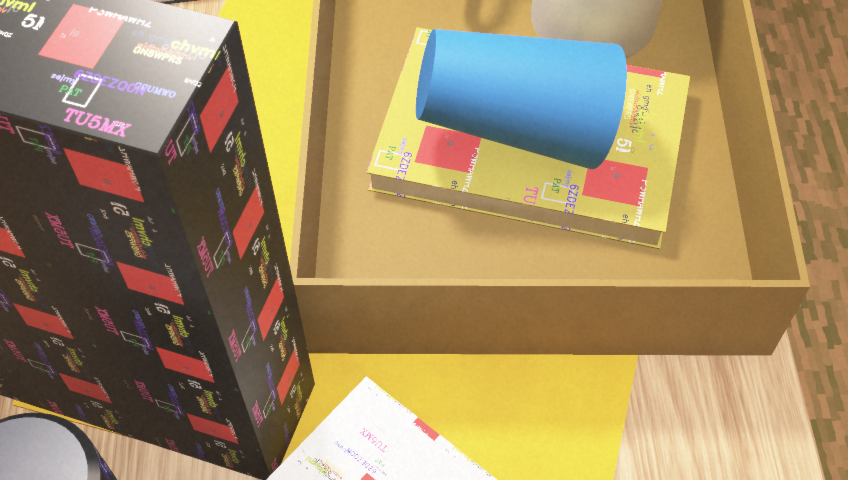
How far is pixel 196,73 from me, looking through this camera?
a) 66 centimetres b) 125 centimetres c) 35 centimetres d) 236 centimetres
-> c) 35 centimetres
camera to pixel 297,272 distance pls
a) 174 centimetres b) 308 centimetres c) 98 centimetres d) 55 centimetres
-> d) 55 centimetres
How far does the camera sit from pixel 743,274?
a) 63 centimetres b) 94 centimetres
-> a) 63 centimetres
